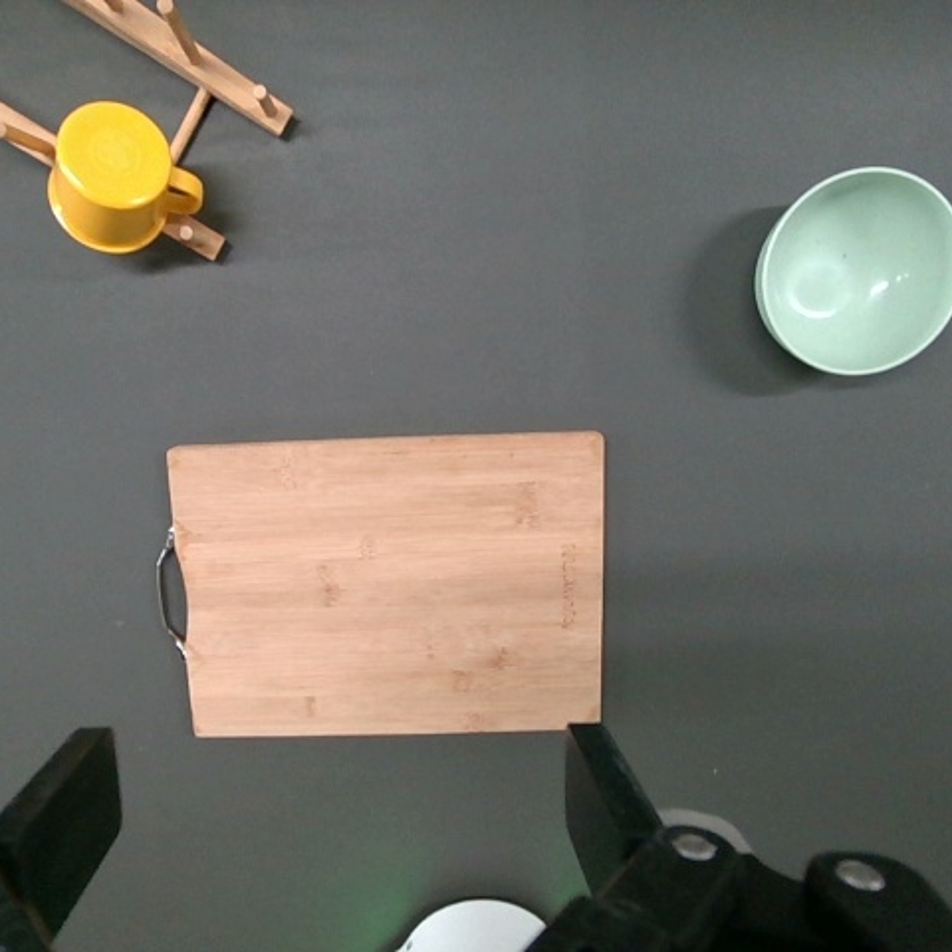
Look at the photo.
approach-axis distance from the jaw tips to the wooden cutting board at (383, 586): 432 millimeters
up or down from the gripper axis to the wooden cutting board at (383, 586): down
